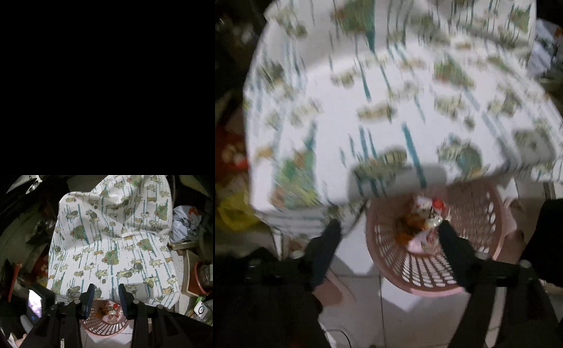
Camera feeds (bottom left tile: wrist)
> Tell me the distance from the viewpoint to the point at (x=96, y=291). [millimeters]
248
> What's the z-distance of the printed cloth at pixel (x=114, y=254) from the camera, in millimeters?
324
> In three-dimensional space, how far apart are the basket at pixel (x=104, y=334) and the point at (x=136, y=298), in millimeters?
236
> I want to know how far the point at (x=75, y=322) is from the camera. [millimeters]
48
